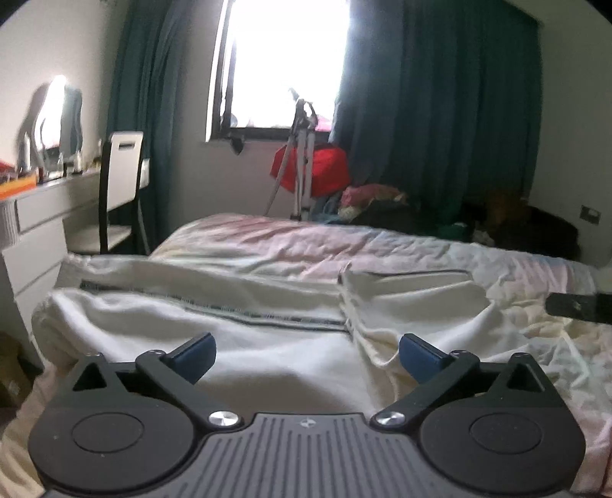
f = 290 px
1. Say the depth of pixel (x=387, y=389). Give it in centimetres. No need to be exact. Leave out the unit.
26
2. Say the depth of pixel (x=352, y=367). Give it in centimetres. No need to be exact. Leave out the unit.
29
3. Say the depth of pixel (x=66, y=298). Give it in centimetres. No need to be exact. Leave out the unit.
25
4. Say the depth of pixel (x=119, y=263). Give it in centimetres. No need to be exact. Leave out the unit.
34
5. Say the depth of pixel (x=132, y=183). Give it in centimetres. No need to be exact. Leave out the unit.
121
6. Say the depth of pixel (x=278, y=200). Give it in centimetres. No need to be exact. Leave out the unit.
173
